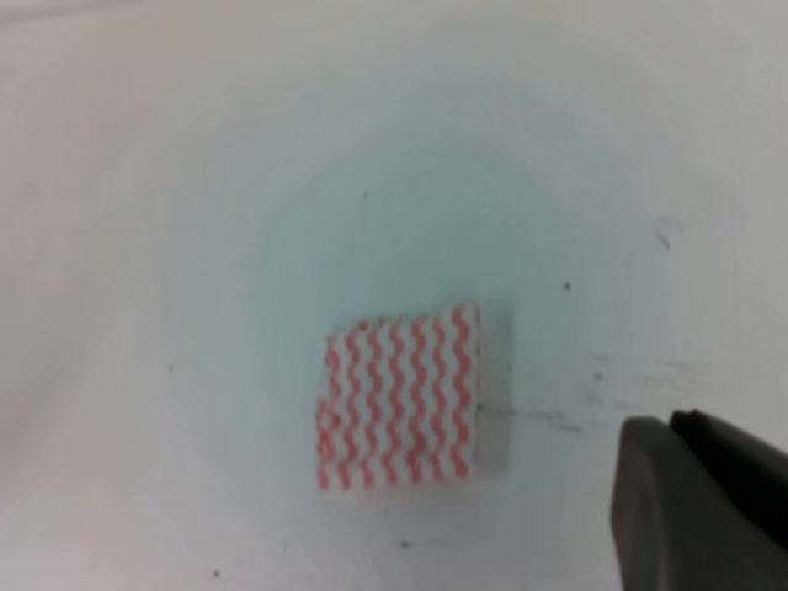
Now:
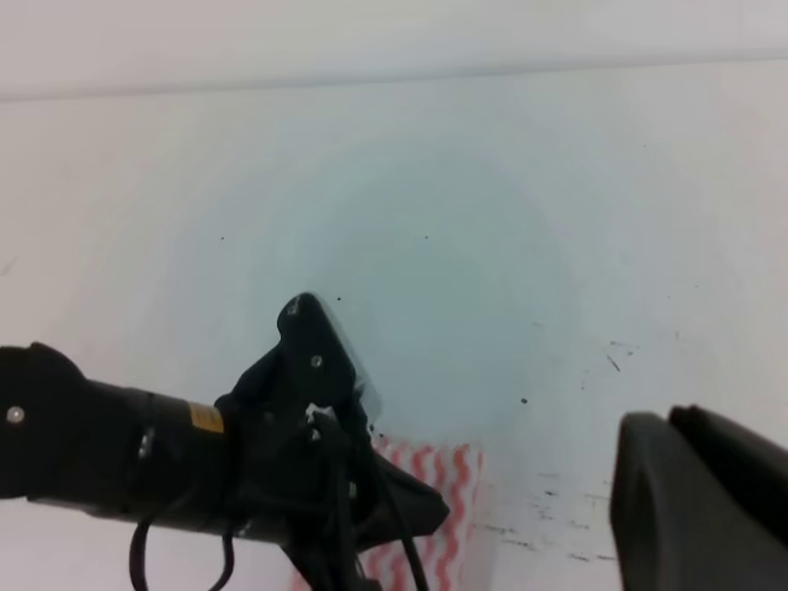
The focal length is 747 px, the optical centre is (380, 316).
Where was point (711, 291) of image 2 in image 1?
[767, 146]
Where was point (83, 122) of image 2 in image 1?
[84, 26]
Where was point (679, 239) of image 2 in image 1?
[730, 92]
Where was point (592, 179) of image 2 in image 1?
[632, 33]
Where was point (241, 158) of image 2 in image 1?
[250, 47]
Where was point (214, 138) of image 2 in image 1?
[220, 29]
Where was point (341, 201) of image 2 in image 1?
[359, 84]
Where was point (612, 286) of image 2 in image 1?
[658, 150]
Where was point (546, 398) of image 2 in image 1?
[589, 278]
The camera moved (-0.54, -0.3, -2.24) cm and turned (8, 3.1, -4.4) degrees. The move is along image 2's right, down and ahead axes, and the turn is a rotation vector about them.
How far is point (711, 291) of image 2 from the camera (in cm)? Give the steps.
In image 1: (767, 146)
Lens distortion: small
With the camera's turn undone = (767, 146) rotated by (-8, -3.1, 4.4) degrees = (718, 283)
Disparity in y = 283 - 291 = -8 px, too small to triangulate
Depth ≈ 48.7 cm
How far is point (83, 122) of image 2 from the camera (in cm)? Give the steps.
In image 1: (84, 26)
Lens distortion: small
With the camera's turn undone = (84, 26) rotated by (-8, -3.1, 4.4) degrees = (70, 113)
Disparity in x = 70 - 83 = -13 px
Pixels from centre = 70 - 380 = -310 px
Depth = (focal length * move right - pixels from centre * move ahead) / disparity = (747 * (-0.54) - (-310) * (-2.24)) / (-13) = (-403.38 - 694.4) / (-13) = -1097.78 / (-13) = 84.4 cm
